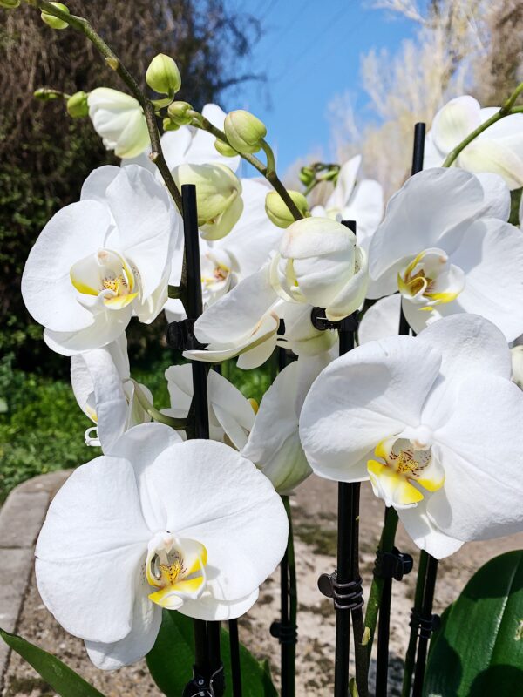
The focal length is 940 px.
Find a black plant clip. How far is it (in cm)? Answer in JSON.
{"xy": [342, 592], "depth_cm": 41.9}
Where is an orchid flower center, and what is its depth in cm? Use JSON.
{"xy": [405, 468], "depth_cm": 36.3}
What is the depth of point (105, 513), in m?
0.37
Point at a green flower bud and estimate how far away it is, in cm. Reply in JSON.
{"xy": [213, 197], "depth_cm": 42.2}
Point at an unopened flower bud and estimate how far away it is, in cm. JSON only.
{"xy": [321, 267], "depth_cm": 34.9}
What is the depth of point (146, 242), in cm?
39.4
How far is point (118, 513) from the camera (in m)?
0.37
